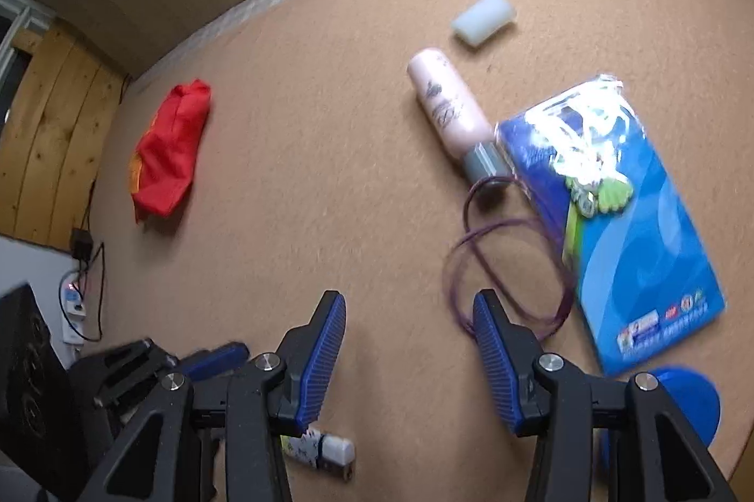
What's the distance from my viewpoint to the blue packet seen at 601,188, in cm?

10.8 centimetres.

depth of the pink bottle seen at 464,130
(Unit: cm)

12.6 centimetres.

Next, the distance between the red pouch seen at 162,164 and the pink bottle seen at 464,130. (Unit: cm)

23.5 centimetres.

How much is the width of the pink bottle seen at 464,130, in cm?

2.0 centimetres.

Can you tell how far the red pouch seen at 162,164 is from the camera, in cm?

21.1 centimetres.

